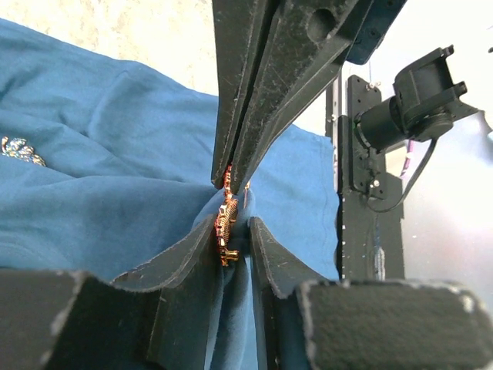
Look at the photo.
### find the forward offset of the garment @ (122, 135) from the fingertips along the tool axis
Roughly is fine. Tell me briefly.
About 5 inches along the axis.

### From the fingertips, how far forward (along the gripper axis) is the brooch @ (14, 148)? Roughly is fine. Tell me briefly.
The brooch @ (14, 148) is 3 inches ahead.

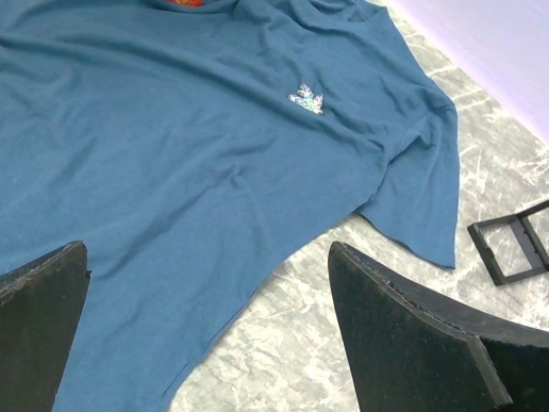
### find the forward offset of the garment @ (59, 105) from the fingertips along the tool axis
Roughly is fine. Tell me briefly.
About 9 inches along the axis.

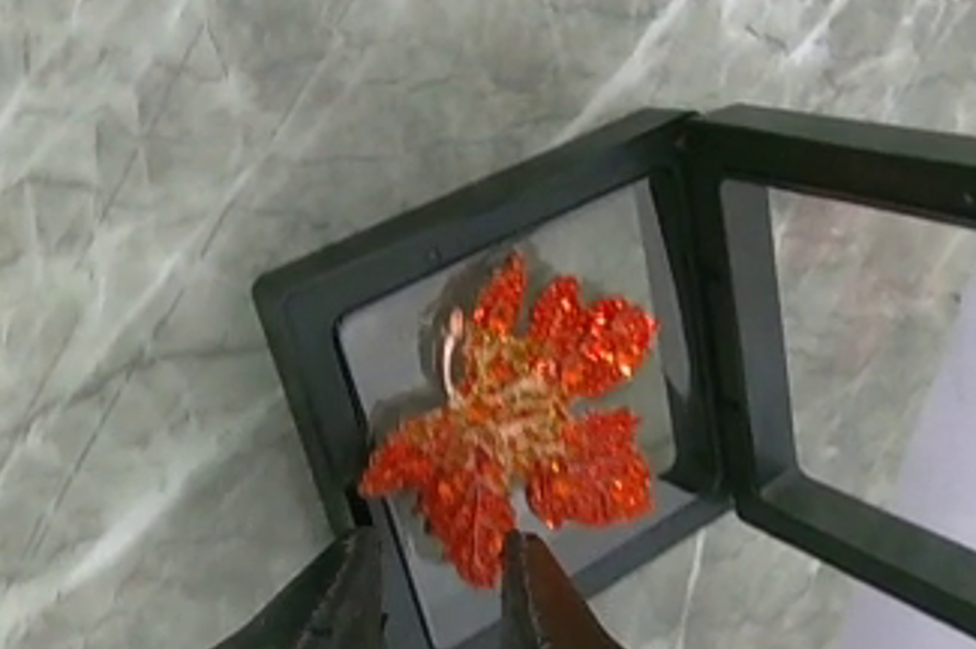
### find the forward offset of the small black display box @ (647, 208) from the fingertips along the tool axis
Roughly is fine. Tell me briefly.
About 2 inches along the axis.

